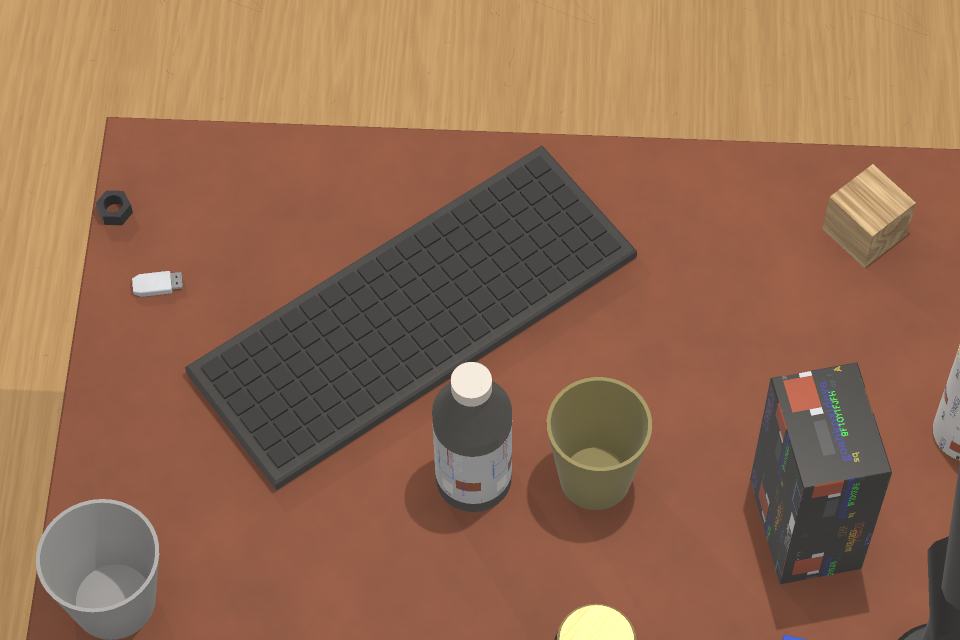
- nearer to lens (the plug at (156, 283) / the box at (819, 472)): The box
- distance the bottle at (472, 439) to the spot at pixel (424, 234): 0.26 m
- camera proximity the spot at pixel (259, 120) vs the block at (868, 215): The block at (868, 215)
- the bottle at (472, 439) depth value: 1.78 m
